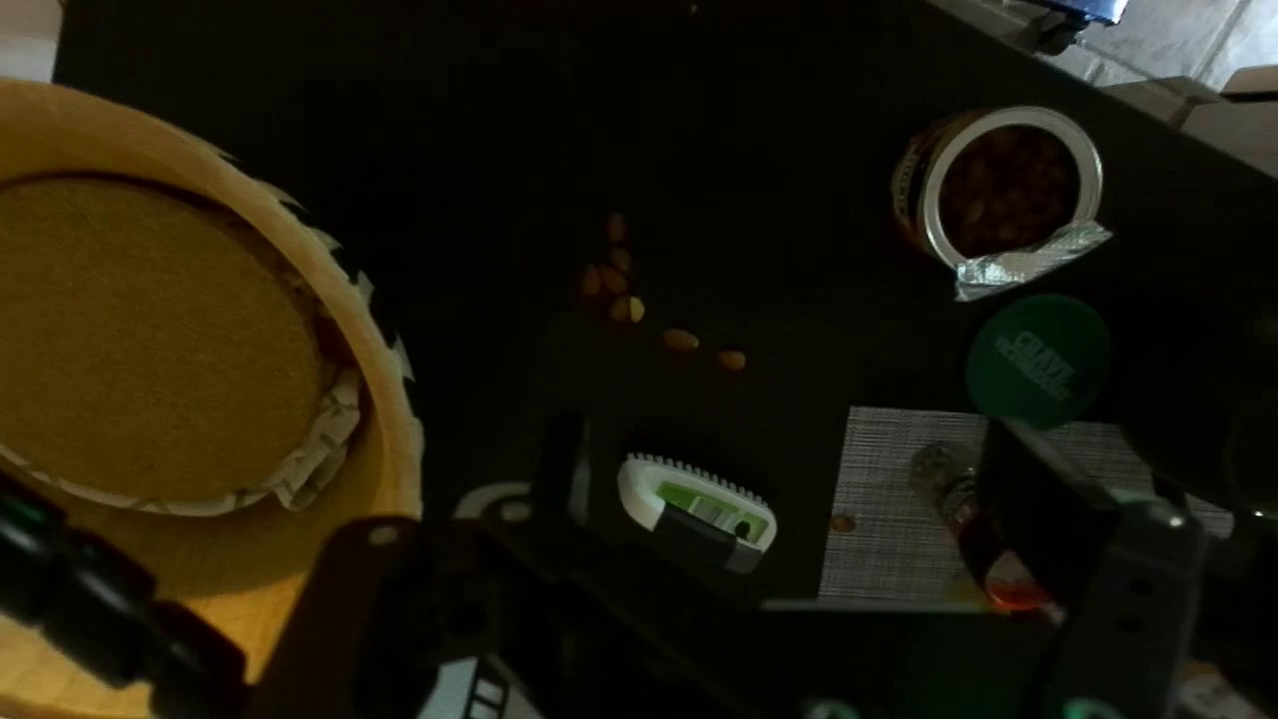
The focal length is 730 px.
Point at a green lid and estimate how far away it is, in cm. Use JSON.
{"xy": [1038, 360], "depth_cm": 44.1}
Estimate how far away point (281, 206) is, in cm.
28.4
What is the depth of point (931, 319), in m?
0.443
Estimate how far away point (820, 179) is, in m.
0.421
